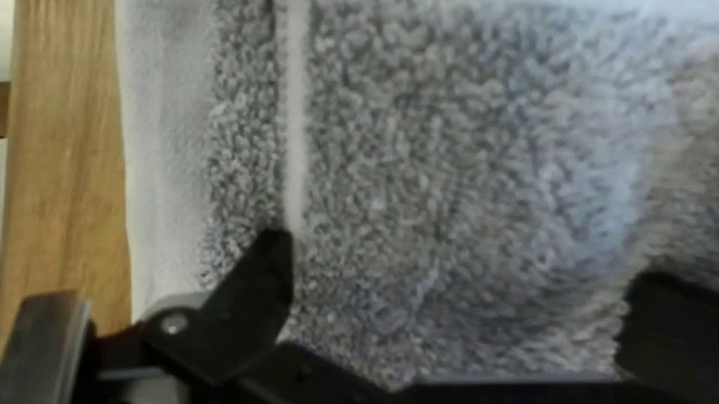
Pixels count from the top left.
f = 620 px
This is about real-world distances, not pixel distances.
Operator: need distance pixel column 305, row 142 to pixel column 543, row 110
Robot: 2.0 inches
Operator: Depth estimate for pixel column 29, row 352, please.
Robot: 3.7 inches
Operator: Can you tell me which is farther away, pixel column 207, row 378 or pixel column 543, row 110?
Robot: Pixel column 543, row 110
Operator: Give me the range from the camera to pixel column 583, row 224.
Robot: 5.2 inches
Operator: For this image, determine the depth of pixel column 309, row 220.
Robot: 5.5 inches
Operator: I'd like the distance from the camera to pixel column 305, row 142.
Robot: 5.3 inches
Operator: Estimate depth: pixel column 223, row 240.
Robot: 5.8 inches
